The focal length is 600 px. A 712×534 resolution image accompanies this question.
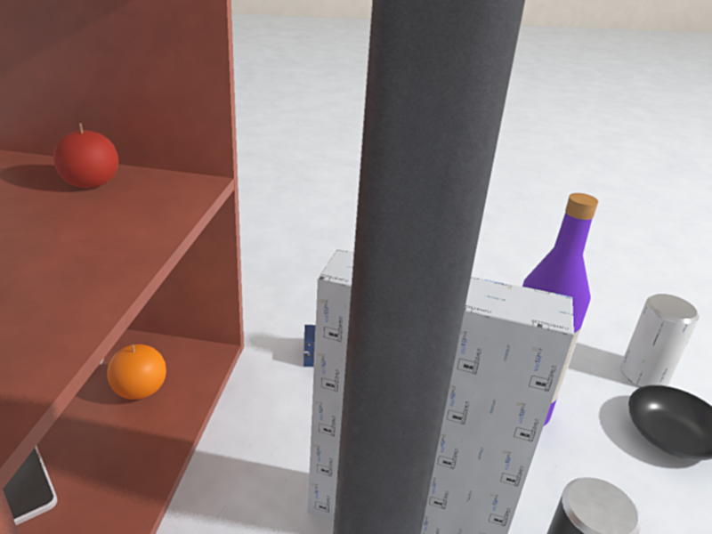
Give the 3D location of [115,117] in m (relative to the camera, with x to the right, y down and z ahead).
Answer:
(-0.273, -0.169, 0.675)

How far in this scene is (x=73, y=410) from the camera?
70.4 centimetres

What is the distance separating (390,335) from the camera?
26.2 cm

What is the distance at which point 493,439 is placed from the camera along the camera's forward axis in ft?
1.645

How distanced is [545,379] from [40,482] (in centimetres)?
50.9

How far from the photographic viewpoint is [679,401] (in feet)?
2.581

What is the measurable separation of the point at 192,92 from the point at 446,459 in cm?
45.9

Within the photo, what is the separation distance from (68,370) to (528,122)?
5.569 ft

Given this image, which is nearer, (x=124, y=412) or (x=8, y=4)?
(x=8, y=4)

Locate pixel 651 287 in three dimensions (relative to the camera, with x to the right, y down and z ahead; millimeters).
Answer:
(528, 36, 1062)

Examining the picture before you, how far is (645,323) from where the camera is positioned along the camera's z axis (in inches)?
31.32

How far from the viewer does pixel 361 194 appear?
247 millimetres

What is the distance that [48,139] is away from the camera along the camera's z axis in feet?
2.300

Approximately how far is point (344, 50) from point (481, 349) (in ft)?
7.576

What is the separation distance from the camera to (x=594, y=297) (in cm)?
101.9

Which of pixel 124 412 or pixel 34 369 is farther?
pixel 124 412

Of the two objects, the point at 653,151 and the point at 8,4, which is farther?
the point at 653,151

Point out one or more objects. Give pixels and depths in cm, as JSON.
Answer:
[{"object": "can", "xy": [659, 340], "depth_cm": 78.5}, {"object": "bowl", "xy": [673, 421], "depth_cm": 77.3}]
